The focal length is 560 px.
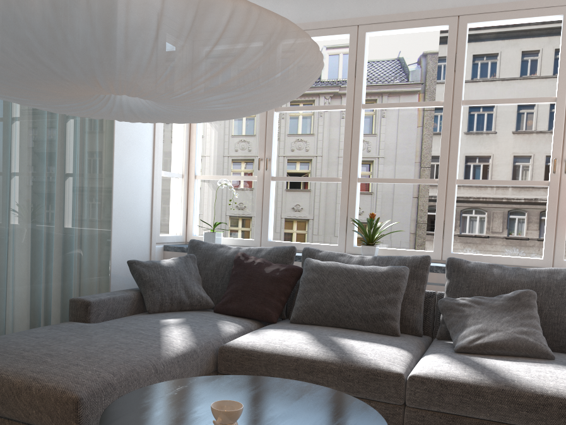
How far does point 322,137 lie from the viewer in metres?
62.9

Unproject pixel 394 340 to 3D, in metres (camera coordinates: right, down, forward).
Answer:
(0.60, 0.69, 2.98)

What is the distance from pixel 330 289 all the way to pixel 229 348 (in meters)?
0.80

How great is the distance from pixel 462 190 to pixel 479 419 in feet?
188

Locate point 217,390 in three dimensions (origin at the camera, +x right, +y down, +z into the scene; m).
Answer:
(-0.22, 0.61, 1.85)

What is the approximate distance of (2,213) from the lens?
9.73 feet

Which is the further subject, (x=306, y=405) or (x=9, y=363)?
(x=9, y=363)

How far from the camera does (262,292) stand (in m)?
3.44

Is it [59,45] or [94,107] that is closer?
[59,45]

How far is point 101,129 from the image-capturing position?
3.67 m

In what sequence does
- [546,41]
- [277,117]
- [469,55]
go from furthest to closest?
[469,55], [546,41], [277,117]

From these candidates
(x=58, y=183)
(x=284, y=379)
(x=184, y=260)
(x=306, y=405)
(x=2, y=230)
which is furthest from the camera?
(x=184, y=260)

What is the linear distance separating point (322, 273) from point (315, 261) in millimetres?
123

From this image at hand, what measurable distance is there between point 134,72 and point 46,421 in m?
1.28

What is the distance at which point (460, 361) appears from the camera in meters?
2.61

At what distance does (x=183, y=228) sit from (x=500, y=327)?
2673mm

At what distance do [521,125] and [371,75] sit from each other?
15911 mm

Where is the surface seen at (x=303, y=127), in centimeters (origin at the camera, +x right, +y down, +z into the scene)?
(232, -950, 6369)

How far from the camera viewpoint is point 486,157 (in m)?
55.9

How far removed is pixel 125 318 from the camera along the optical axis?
3218mm

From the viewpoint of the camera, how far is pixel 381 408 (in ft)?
8.15

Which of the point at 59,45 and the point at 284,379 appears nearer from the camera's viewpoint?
the point at 59,45

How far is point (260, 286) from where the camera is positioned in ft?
11.4
